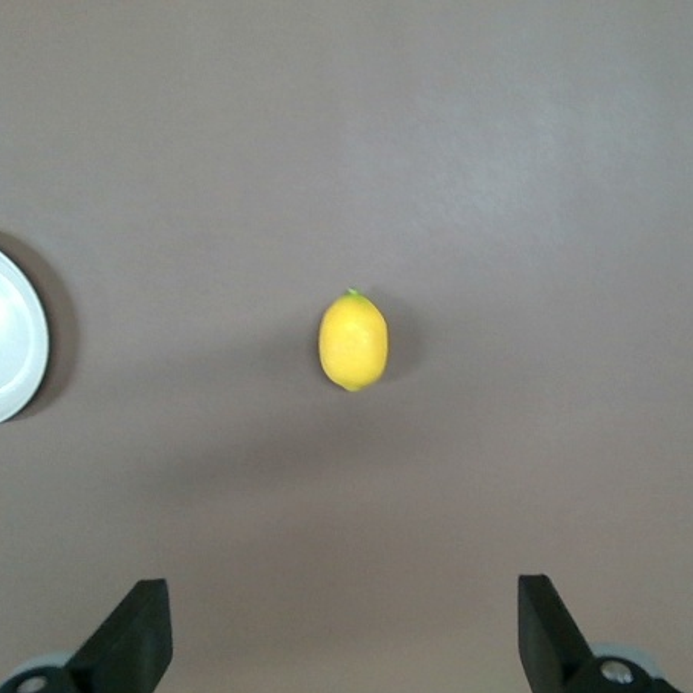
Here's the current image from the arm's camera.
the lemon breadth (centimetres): 6.1
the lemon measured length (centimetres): 9.1
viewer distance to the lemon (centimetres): 51.2
